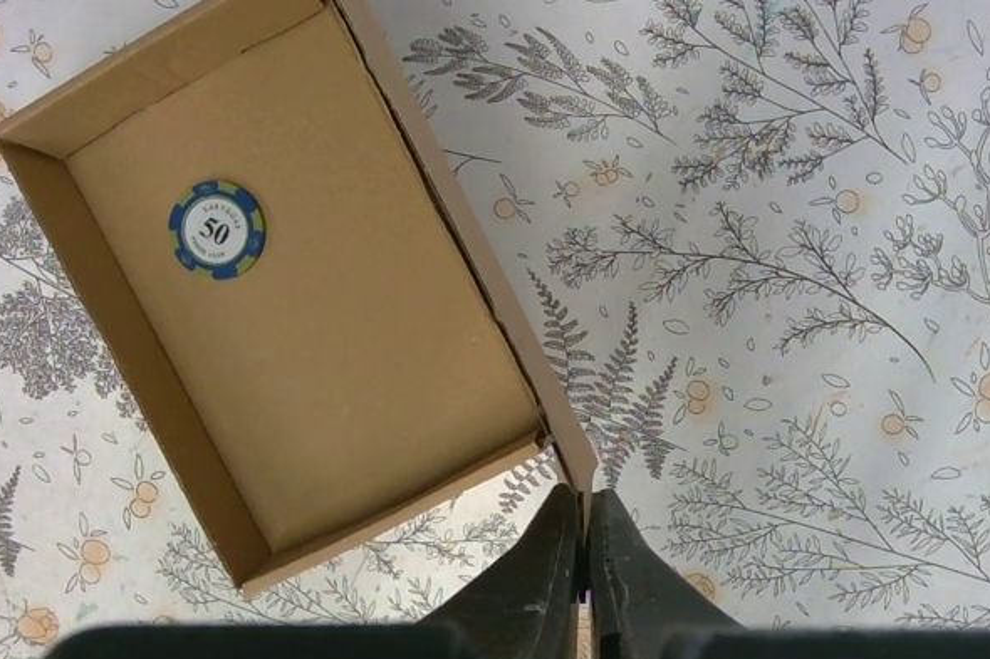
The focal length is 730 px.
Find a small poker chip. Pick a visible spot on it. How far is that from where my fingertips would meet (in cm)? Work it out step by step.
Where the fingertips would meet: pixel (585, 500), depth ~ 14.9 cm
Small poker chip: pixel (213, 222), depth ~ 29.2 cm
Forward = object depth - fingertip depth = 29.2 - 14.9 = 14.3 cm
Right of the fingertips ~ -15.1 cm
Down from the fingertips ~ -9.5 cm
Distance = sqrt(forward**2 + right**2 + down**2) = sqrt(14.3**2 + (-15.1)**2 + (-9.5)**2) = 22.9 cm
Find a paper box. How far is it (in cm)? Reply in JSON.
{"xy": [343, 381], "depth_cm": 29.4}
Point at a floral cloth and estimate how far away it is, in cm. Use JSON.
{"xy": [891, 230], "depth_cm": 28.4}
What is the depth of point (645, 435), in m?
0.296
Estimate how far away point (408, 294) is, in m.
0.290
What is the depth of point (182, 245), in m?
0.294
